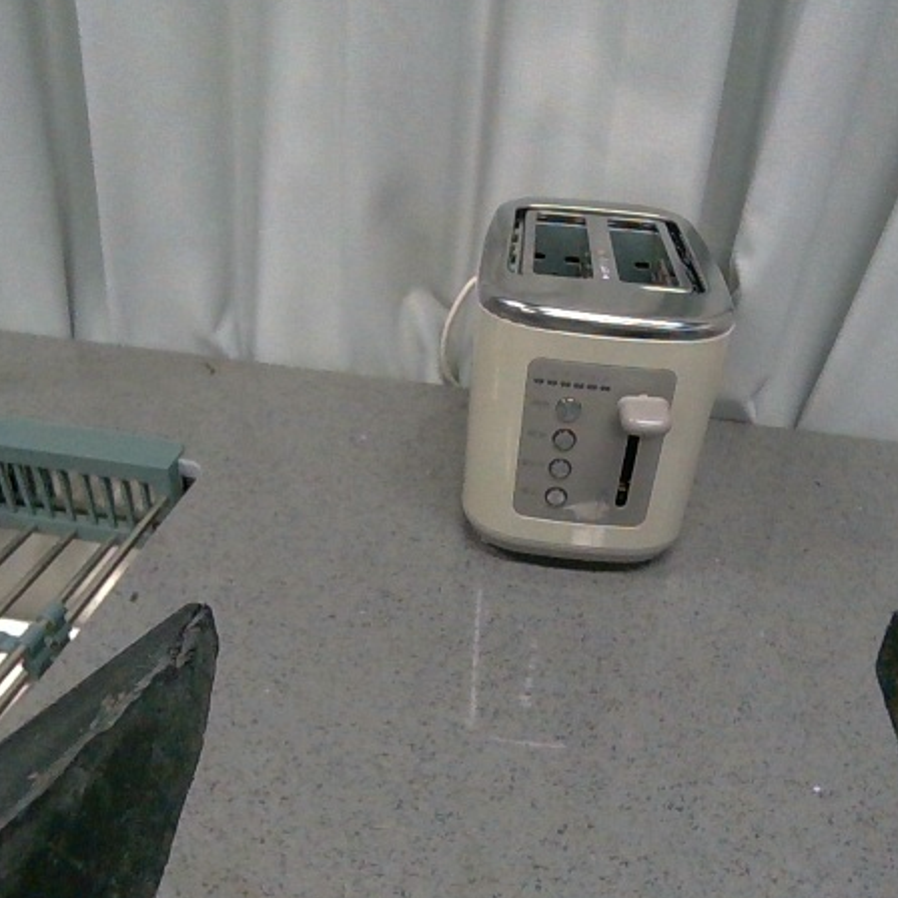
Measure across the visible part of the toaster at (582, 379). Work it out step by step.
True size ≈ 14.2 cm
Endpoints: (471, 370), (713, 391)
Apparent size = sqrt((713 - 471)^2 + (391 - 370)^2) = 243 px
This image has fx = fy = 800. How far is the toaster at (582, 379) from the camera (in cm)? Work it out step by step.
Depth = focal length * true size / apparent size = 800 * 14.2 / 243 = 46.7 cm
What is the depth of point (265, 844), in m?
0.364
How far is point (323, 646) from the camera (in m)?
0.469
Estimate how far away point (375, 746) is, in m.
0.412
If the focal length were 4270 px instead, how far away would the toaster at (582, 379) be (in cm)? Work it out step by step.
Depth = focal length * true size / apparent size = 4270 * 14.2 / 243 = 249.5 cm
